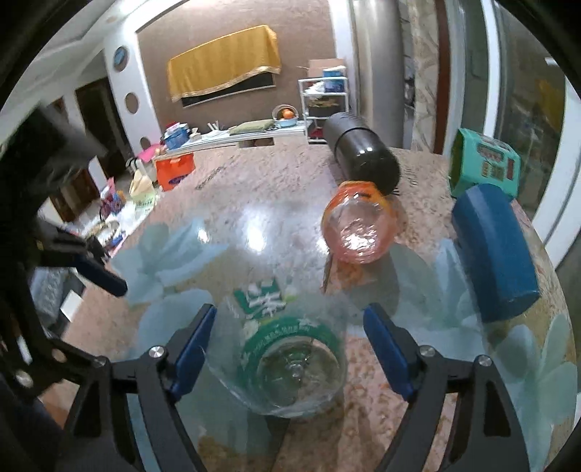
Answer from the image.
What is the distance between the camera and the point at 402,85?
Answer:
I'd say 109.0 cm.
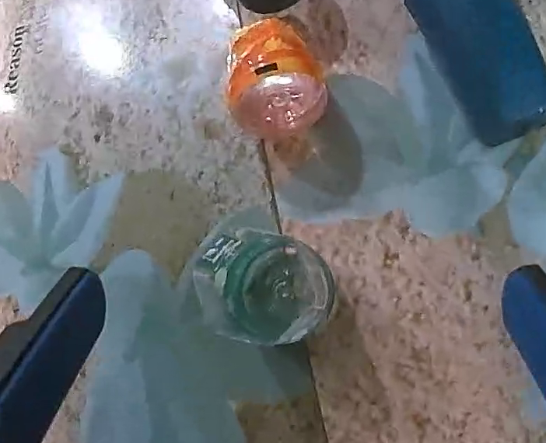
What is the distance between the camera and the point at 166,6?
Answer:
I'd say 38.5 cm.
